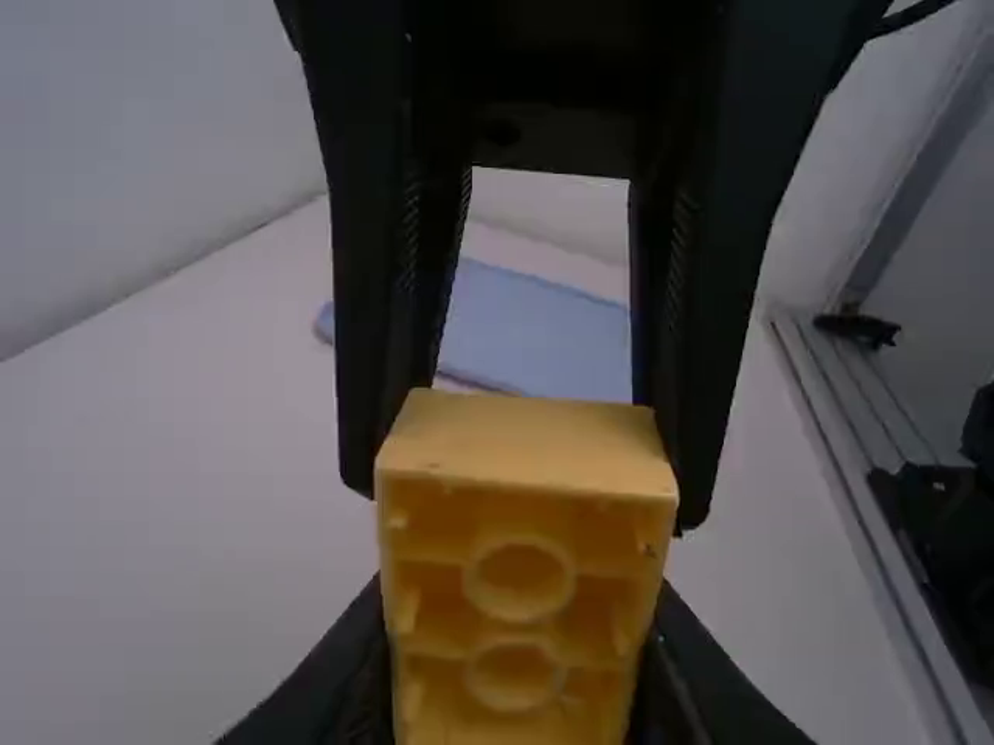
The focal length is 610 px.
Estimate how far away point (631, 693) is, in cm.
7.8
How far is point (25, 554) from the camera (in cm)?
32.3
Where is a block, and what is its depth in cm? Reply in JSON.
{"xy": [525, 511], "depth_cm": 6.8}
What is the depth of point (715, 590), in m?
0.426
